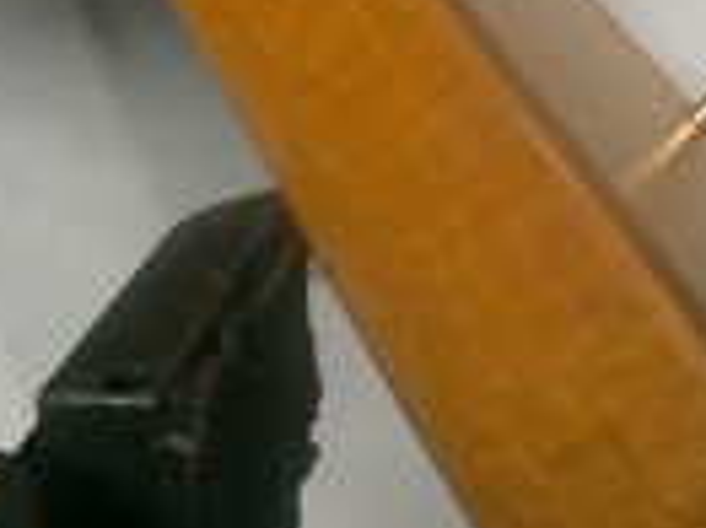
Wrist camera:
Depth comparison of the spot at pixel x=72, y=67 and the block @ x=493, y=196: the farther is the spot at pixel x=72, y=67.
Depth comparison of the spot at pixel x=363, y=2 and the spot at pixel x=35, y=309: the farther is the spot at pixel x=35, y=309.
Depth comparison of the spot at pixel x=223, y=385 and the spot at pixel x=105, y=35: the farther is the spot at pixel x=105, y=35.
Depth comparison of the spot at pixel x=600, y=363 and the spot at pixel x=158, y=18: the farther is the spot at pixel x=158, y=18.
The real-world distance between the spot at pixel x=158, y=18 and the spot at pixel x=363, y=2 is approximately 17.7 centimetres.
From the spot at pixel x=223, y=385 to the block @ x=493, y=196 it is 2.1 centimetres.
